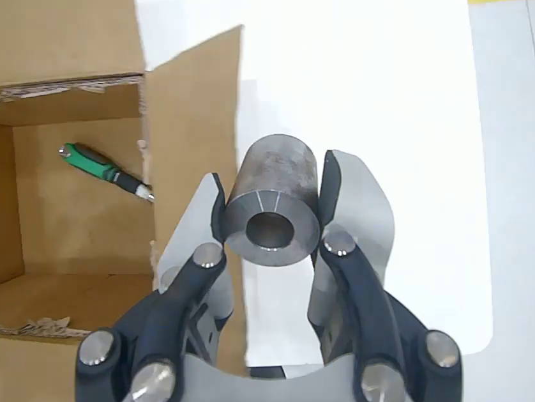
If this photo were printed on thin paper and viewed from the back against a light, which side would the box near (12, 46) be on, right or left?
right
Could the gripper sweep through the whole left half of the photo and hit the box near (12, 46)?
yes
